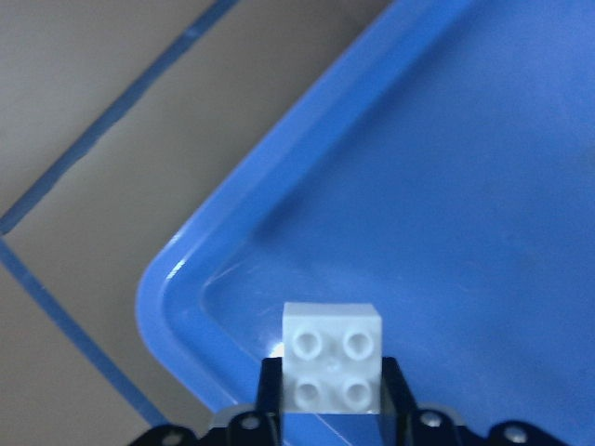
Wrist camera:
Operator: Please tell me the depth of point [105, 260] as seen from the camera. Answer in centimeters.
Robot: 25.2 cm
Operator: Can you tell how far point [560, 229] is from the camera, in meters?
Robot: 0.227 m
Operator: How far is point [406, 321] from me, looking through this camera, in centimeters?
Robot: 23.6 cm
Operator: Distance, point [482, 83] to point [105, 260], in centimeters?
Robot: 23.4 cm
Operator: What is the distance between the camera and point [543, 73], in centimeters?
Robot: 22.7 cm
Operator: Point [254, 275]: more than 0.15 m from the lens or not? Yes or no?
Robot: yes
